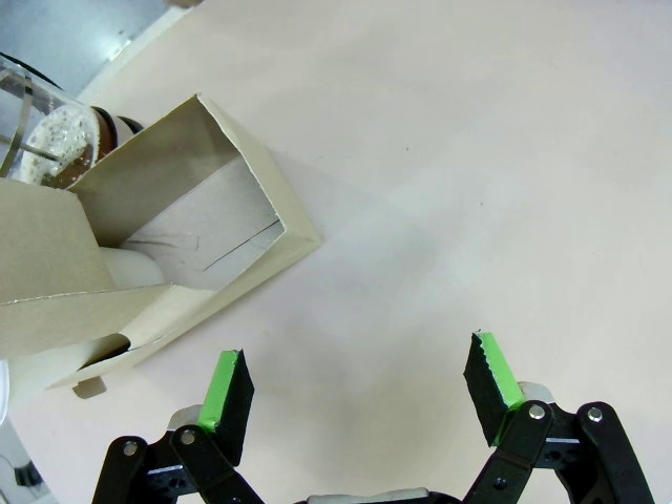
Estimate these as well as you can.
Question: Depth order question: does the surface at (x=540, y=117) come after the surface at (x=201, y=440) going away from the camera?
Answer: yes

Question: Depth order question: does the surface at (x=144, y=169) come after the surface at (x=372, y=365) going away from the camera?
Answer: no

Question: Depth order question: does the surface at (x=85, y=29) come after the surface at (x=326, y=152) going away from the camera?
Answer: yes

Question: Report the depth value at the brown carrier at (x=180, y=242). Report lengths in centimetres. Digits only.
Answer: 25.5

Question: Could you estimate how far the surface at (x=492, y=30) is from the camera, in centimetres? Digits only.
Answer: 23.1

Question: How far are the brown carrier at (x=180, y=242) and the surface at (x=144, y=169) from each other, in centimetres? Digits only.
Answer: 6.9

